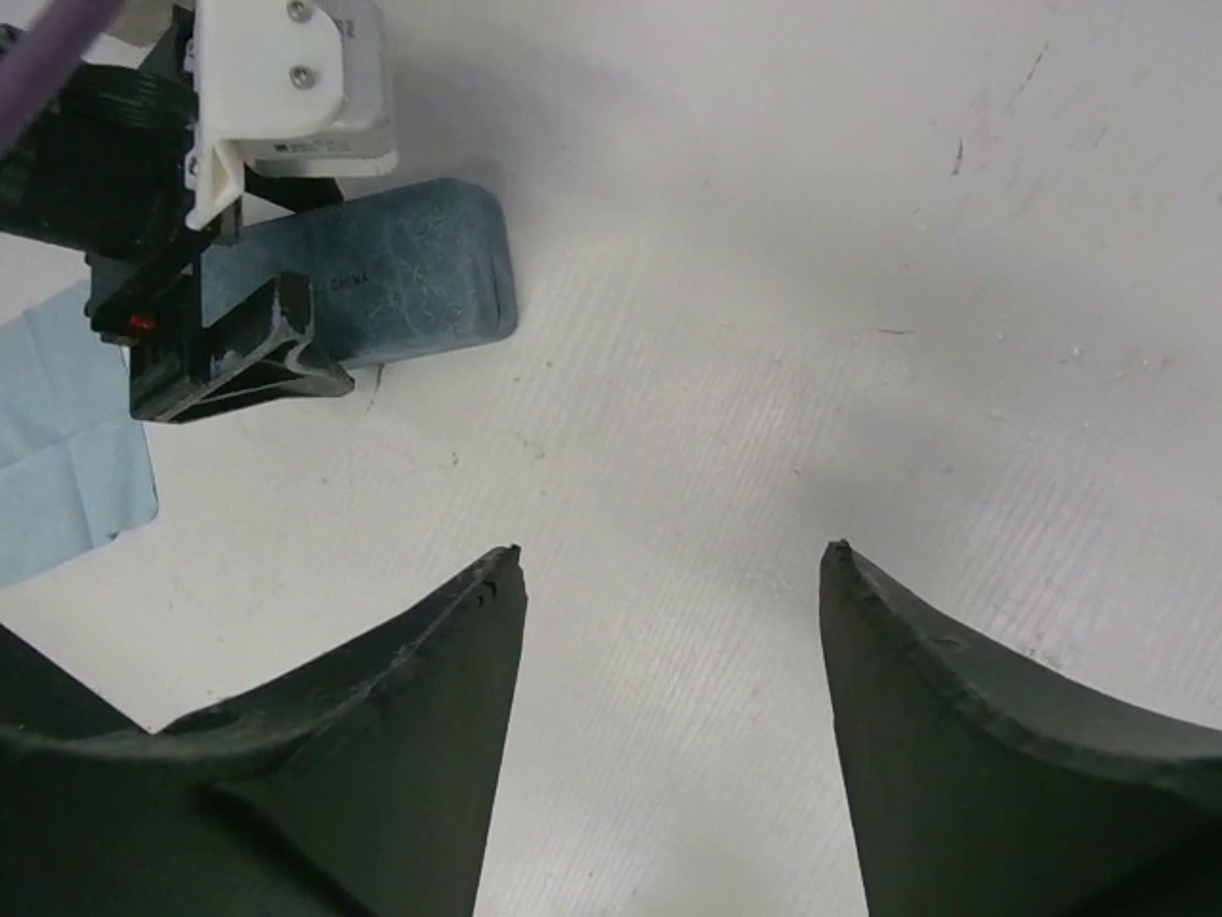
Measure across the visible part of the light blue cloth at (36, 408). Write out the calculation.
Physical span ≈ 13.3 cm
Edges: (7, 323), (85, 551)
Apparent span = √((85 - 7)² + (551 - 323)²) = 241 px
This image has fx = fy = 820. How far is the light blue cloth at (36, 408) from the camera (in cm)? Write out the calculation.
Depth = focal length × physical span / apparent span = 820 × 13.3 / 241 = 45.3 cm
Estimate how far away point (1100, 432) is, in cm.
29.6
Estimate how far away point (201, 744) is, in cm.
6.1
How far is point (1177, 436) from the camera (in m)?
0.288
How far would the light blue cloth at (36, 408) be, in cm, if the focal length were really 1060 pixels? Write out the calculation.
Depth = focal length × physical span / apparent span = 1060 × 13.3 / 241 = 58.5 cm
